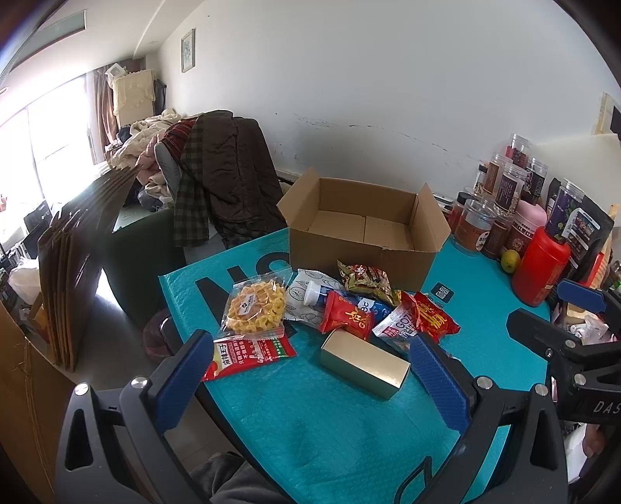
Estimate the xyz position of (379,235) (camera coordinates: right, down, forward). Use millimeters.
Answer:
(151, -58, 500)

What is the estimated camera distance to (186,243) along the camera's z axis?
74.6 cm

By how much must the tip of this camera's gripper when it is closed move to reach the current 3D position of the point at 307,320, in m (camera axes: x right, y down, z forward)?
(-0.003, 0.041, 0.180)

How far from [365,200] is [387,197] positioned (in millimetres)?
51

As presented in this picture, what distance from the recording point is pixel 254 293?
31.7 cm

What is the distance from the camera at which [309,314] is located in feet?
1.018

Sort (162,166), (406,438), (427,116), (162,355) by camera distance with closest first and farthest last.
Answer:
(406,438), (427,116), (162,166), (162,355)

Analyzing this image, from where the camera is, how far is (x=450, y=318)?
11.81 inches

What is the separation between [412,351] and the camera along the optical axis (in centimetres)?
10.4

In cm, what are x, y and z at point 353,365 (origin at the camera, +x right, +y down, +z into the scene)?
(4.7, 11.0, 23.7)

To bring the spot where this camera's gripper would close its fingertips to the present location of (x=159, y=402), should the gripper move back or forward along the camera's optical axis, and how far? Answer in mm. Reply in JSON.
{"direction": "back", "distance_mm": 74}

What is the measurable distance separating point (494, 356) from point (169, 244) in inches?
45.10

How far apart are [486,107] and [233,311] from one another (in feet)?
2.491

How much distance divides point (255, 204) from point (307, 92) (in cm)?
52.1

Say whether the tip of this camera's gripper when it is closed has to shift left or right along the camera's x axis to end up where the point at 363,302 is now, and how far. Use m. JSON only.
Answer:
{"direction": "right", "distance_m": 0.071}

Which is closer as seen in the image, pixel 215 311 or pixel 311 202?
pixel 215 311

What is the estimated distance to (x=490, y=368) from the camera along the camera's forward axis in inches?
10.02

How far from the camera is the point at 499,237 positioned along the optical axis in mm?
428

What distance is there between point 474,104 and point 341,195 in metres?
0.480

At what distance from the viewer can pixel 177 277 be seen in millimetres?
368

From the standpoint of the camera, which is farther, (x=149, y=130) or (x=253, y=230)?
(x=149, y=130)

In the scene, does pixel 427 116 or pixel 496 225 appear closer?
pixel 496 225

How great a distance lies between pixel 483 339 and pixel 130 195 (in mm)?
1966

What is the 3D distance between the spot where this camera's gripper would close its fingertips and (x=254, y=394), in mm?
176

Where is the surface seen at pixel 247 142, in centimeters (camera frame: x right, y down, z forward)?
(-25.0, -48.7, 85.3)

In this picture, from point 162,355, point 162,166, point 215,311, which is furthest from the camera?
point 162,355

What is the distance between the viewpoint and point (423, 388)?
0.248m
